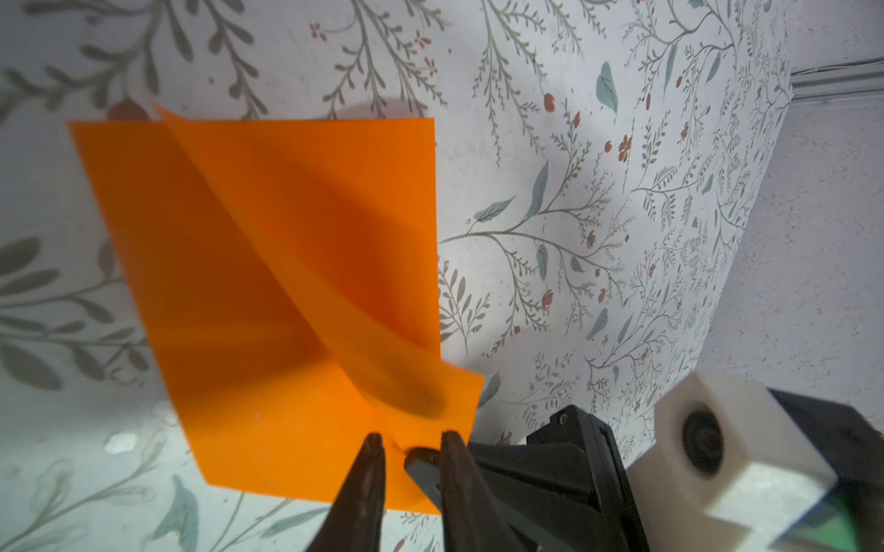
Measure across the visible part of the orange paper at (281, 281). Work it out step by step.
Actual span ~ 13.3 cm
Endpoints: (251, 121), (324, 500)
Apparent span = sqrt((324 - 251)**2 + (500 - 121)**2) = 386 px
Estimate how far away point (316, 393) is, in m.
0.11
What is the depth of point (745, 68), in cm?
31.5
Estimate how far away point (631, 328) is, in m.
0.30
